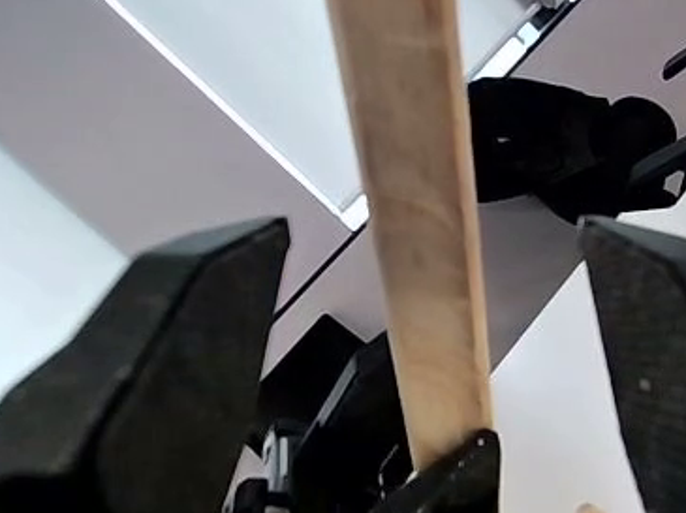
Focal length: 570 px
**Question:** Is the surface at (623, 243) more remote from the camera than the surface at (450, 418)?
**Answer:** no

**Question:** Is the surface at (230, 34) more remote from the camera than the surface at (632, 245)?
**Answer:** yes

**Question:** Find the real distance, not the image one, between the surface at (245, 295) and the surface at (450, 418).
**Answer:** 6.0 cm

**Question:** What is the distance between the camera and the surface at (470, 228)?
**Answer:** 10.0 cm

